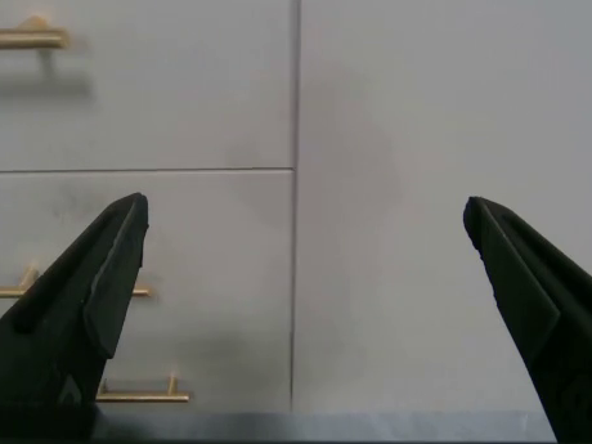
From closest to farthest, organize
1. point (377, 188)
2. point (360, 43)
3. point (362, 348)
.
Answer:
point (360, 43) → point (377, 188) → point (362, 348)

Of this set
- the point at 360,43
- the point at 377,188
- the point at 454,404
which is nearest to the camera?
the point at 360,43

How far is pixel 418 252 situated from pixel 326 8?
9.19 inches

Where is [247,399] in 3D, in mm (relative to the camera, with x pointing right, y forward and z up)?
(-72, 620, -263)

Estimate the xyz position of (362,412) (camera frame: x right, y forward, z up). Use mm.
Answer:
(106, 681, -307)

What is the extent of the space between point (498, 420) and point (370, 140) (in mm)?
635

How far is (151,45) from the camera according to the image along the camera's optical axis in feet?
0.787

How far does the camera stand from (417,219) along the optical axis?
14.00 inches

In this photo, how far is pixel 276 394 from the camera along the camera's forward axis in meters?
0.606

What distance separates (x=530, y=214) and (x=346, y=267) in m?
0.162

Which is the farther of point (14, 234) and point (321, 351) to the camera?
point (321, 351)

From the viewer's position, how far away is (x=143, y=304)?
0.425 meters

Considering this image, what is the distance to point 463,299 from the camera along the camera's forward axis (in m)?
0.446

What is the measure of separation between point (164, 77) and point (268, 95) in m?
0.065

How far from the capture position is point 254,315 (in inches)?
17.74

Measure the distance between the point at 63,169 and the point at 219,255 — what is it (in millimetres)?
144

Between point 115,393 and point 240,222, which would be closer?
point 240,222

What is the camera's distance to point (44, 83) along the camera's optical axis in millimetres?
251

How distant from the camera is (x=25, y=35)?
0.707ft

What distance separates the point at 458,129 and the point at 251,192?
0.511 ft

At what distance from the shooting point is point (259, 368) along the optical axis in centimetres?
54.4

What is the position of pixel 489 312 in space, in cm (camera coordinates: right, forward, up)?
(21.3, 47.1, -9.9)

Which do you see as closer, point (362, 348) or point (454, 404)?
point (362, 348)
